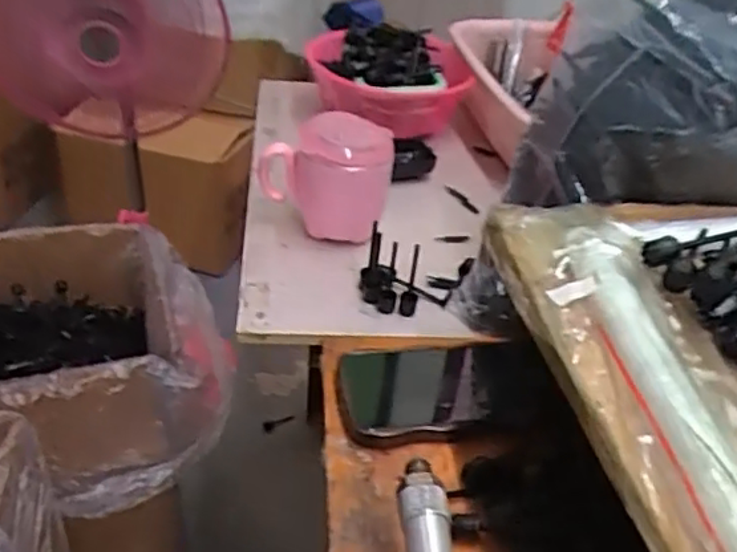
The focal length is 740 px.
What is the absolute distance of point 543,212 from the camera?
17.99 inches

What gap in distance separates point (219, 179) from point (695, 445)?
1.377 metres

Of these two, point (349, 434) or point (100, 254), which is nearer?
point (349, 434)

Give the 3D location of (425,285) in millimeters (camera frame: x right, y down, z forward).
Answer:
(48, 8, 618)

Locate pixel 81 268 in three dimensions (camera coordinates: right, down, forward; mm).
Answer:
(-440, -11, 1137)

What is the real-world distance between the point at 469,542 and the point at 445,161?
1.727 feet

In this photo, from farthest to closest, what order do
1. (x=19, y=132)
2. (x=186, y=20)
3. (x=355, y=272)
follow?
(x=19, y=132) → (x=186, y=20) → (x=355, y=272)

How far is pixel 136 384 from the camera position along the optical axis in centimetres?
88.8

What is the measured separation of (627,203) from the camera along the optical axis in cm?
47.5

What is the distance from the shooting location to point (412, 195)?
2.427ft

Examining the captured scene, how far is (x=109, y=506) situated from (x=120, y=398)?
133 millimetres

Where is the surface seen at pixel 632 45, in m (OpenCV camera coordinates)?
(0.169, -0.147, 0.474)

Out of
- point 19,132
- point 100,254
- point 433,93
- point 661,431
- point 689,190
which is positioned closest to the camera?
point 661,431

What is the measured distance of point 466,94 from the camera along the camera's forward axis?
30.24 inches

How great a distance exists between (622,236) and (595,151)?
97 mm

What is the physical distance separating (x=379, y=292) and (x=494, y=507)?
21.5 centimetres

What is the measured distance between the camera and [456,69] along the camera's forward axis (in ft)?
2.643

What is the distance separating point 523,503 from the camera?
16.79 inches

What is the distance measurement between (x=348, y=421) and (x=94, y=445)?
1.728 feet

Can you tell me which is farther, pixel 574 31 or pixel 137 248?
pixel 137 248

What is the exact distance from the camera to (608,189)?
49.4 centimetres

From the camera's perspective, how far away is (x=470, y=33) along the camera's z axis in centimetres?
95.9
